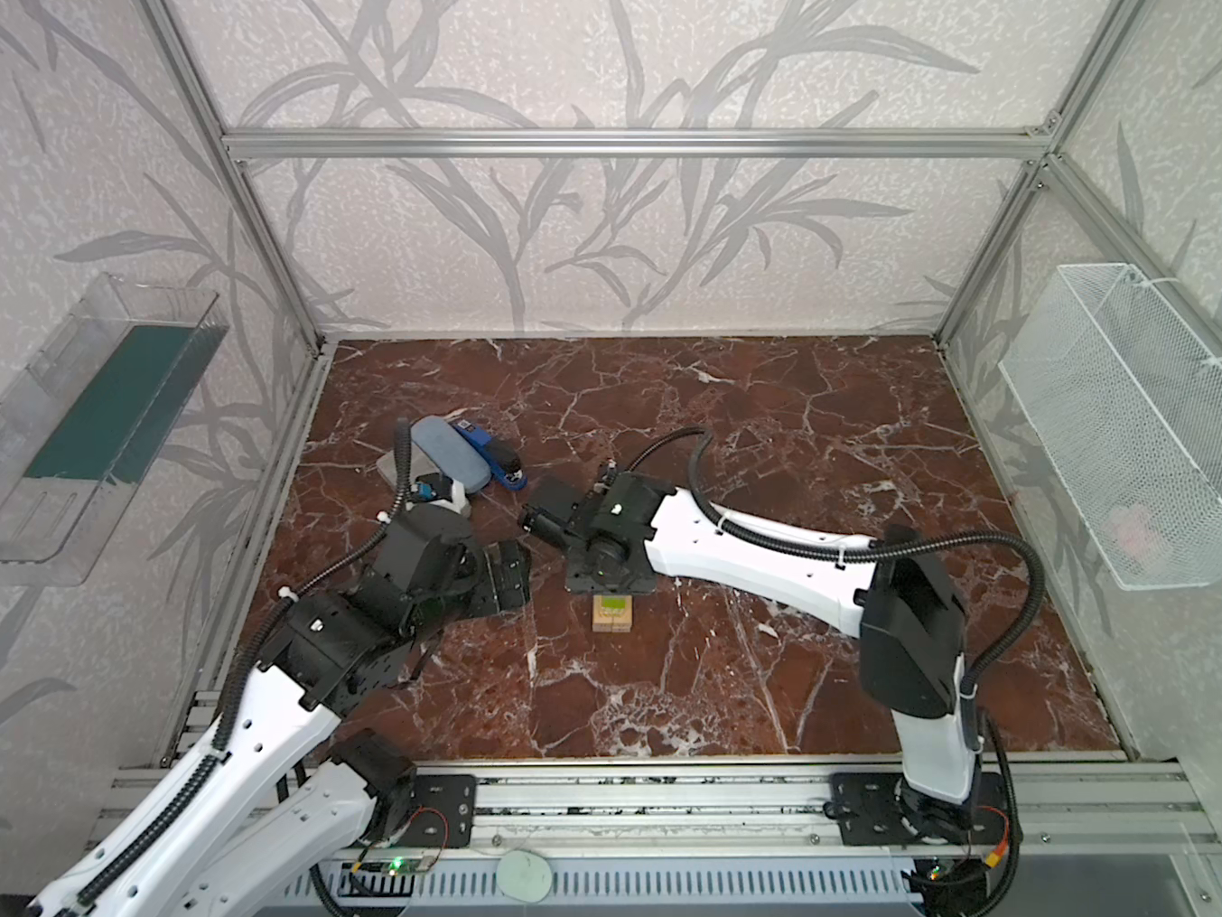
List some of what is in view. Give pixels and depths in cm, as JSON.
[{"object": "aluminium front rail", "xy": [1072, 809], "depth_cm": 76.7}, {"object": "pale green round disc", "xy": [524, 875], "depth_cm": 69.3}]
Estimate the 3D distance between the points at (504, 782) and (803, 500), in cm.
57.1
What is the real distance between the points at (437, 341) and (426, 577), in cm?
76.1
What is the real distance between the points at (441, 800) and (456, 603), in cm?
30.0
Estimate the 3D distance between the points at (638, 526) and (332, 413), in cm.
75.8
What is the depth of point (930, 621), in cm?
51.0
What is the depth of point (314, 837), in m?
0.576
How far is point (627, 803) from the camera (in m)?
0.766
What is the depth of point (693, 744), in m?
0.800
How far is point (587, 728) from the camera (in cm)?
81.3
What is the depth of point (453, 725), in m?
0.816
